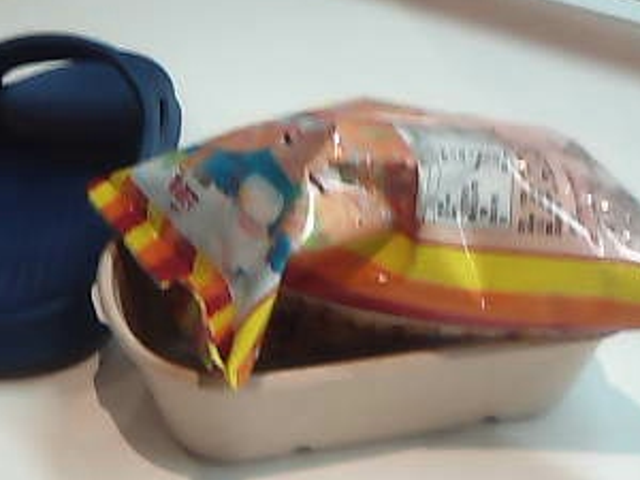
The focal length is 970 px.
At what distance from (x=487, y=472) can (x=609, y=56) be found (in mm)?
463

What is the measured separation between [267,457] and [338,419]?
2.9 cm

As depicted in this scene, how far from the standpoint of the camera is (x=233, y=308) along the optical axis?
27.3 centimetres

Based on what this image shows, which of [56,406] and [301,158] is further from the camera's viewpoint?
[56,406]

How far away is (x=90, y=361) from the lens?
36.6cm

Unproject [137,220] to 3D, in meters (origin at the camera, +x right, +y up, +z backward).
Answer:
(-0.064, 0.007, -0.338)

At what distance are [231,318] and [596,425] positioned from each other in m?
0.158

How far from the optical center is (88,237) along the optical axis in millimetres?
401

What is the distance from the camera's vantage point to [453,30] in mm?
746

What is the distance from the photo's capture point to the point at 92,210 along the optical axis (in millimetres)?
424

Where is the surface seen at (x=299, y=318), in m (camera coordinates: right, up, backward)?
(-0.007, -0.025, -0.312)

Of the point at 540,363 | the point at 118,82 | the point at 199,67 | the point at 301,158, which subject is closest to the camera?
the point at 301,158

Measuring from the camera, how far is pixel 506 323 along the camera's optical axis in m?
0.289

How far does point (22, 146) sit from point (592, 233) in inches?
12.09

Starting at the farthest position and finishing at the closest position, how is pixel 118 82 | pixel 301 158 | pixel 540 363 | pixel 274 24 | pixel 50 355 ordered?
pixel 274 24 → pixel 118 82 → pixel 50 355 → pixel 540 363 → pixel 301 158

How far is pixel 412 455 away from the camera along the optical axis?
1.087 ft

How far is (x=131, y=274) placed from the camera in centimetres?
34.2

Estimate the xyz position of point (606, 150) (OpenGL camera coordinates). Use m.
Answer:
(0.162, 0.050, -0.567)

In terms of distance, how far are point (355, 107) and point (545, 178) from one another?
0.069 m

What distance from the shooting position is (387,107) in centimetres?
32.8

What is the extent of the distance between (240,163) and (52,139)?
8.68 inches

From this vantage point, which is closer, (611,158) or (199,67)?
(611,158)

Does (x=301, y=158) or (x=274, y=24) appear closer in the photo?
(x=301, y=158)
